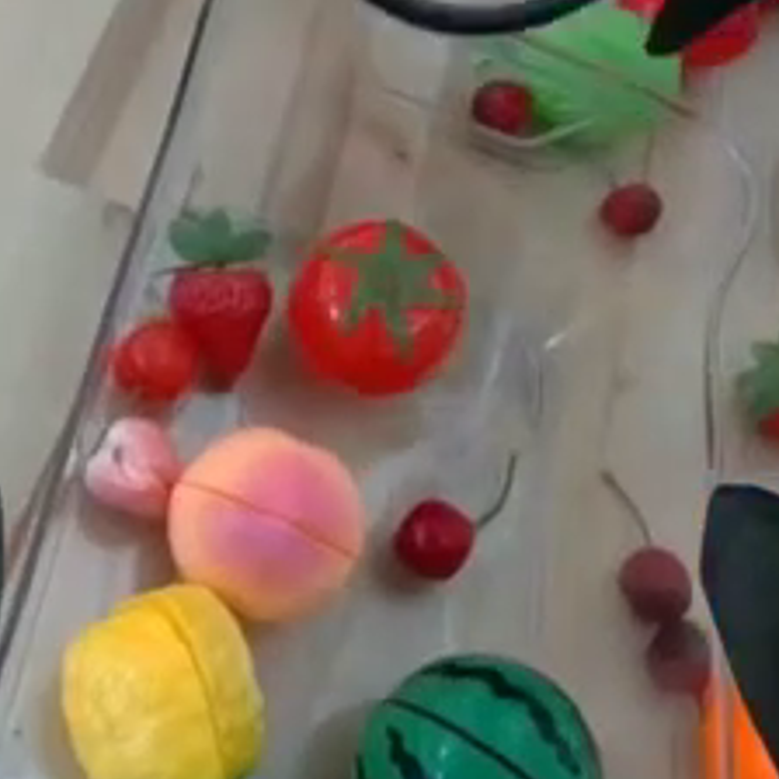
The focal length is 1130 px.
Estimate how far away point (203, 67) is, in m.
0.427
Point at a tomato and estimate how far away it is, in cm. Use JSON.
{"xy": [377, 307], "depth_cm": 33.7}
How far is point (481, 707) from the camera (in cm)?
27.7
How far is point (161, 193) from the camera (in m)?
0.393
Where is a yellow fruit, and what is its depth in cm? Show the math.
Position in the image: (165, 697)
Edge pixels: (64, 746), (256, 674)
Apparent span = sqrt((256 - 64)**2 + (746 - 674)**2) = 205 px
Real span ~ 4.8 cm
Distance from the camera = focal length * real span / apparent span = 1130 * 4.8 / 205 = 26.5 cm
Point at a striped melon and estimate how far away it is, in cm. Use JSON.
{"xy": [474, 777], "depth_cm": 26.6}
